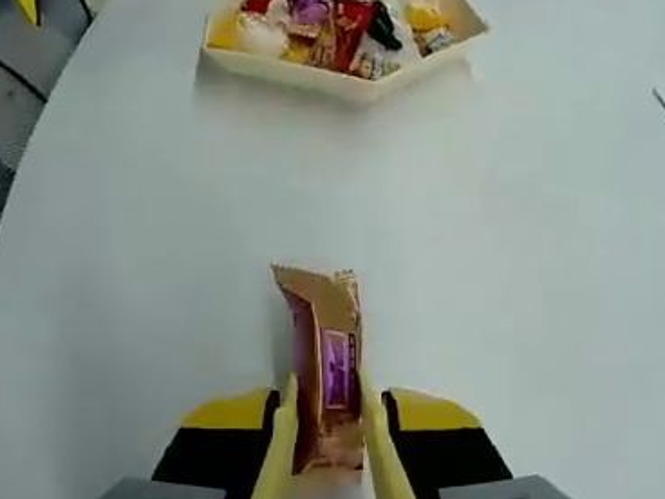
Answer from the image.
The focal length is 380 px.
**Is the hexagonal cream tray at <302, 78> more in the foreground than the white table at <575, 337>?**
no

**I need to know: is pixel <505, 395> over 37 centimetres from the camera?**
no

